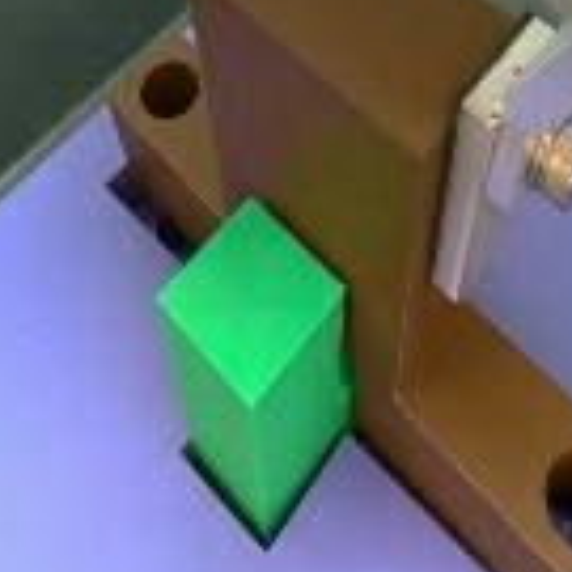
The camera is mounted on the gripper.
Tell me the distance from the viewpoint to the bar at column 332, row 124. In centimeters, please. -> Its depth is about 11.8 centimeters.
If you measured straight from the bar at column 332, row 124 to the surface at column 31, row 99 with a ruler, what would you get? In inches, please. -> It's about 9.1 inches.
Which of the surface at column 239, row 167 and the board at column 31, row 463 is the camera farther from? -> It would be the board at column 31, row 463.
